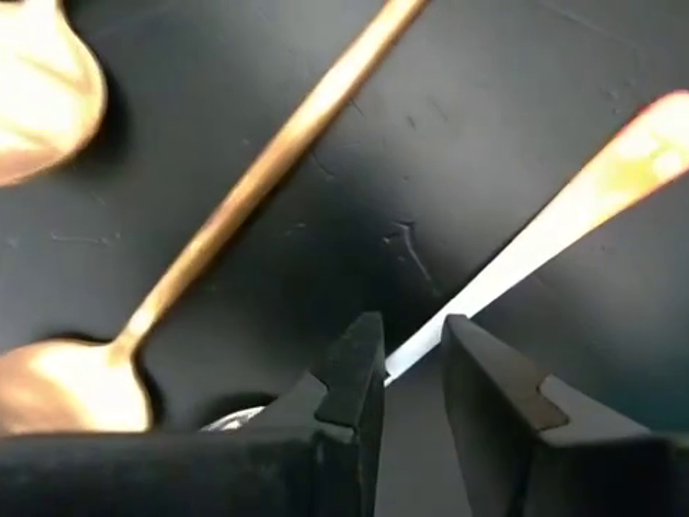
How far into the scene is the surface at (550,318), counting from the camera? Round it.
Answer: The scene depth at the surface at (550,318) is 4 inches.
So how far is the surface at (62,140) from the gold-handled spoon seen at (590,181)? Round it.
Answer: The distance separating the surface at (62,140) and the gold-handled spoon seen at (590,181) is roughly 4 inches.
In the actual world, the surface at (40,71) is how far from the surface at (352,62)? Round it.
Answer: Straight-line distance, the surface at (40,71) to the surface at (352,62): 2 inches.
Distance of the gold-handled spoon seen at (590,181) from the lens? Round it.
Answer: The distance from the camera to the gold-handled spoon seen at (590,181) comes out to 4 inches.
